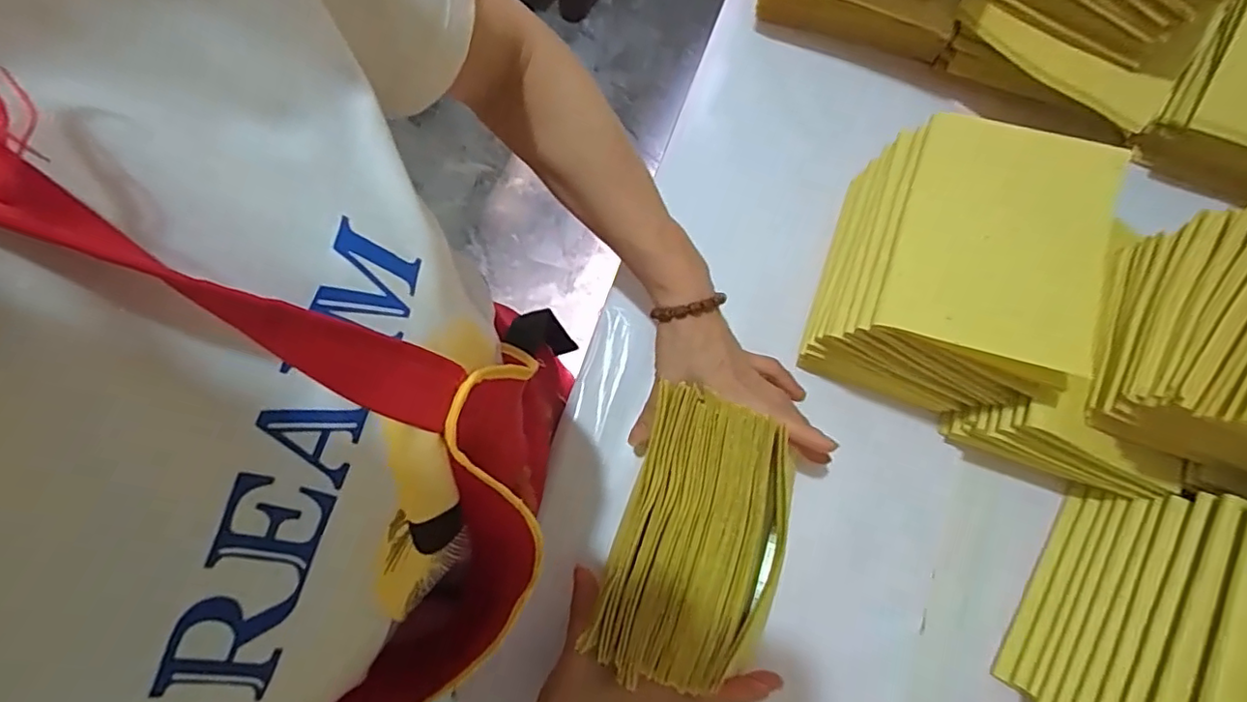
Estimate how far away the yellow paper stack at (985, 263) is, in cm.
41.0
